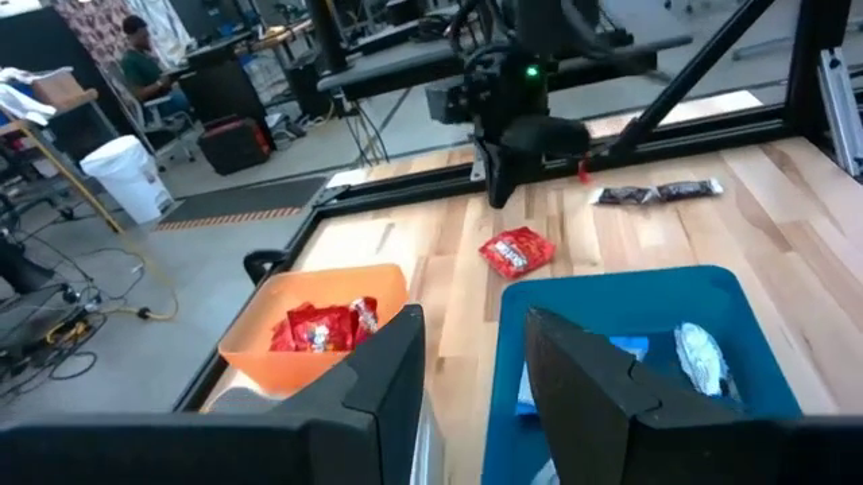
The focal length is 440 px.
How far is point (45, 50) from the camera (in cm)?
398.8
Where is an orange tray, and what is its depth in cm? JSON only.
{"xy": [283, 371], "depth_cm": 43.2}
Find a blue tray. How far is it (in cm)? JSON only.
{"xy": [639, 302], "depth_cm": 38.1}
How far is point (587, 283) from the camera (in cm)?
38.4
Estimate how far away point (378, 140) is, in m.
1.308
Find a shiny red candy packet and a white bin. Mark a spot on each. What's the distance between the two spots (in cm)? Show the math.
Shiny red candy packet: at (517, 251), depth ≈ 53.3 cm
White bin: at (122, 163), depth ≈ 339.5 cm
Difference across the image ≈ 264.2 cm
Depth difference = 339.5 - 53.3 = 286.2 cm
Straight-line distance = sqrt(difference across the image^2 + depth difference^2) = sqrt(264.2^2 + 286.2^2) = 389.5 cm
